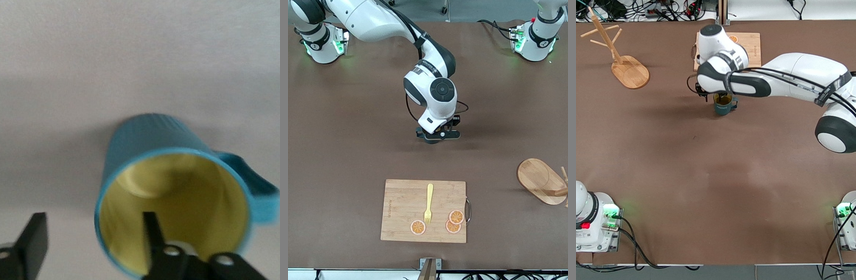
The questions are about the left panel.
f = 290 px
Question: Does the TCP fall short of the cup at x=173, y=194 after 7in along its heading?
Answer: no

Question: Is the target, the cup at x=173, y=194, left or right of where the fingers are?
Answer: right

